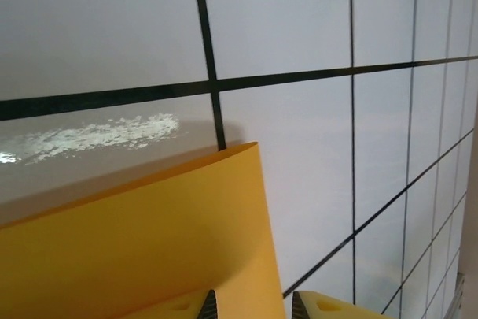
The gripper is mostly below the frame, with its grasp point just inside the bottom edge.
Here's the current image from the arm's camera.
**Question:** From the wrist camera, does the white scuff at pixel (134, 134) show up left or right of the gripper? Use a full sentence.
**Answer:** To line up with the white scuff at pixel (134, 134), the gripper must shift left.

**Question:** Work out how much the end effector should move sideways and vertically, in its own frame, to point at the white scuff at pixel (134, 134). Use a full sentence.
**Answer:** The sideways and vertical offset from the gripper's axis to the white scuff at pixel (134, 134) is 3.4 cm left and 4.8 cm up.

